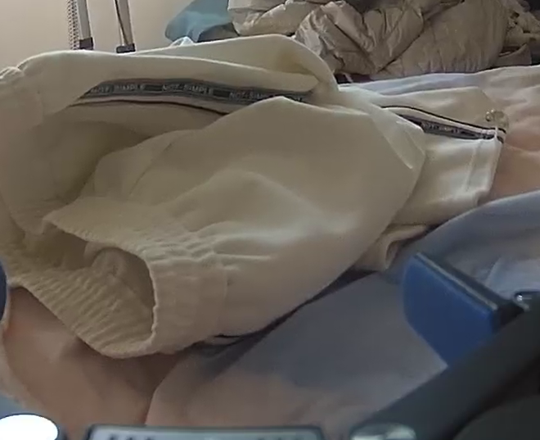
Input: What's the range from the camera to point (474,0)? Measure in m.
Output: 1.279
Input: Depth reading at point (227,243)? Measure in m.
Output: 0.325
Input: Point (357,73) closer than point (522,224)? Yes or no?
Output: no
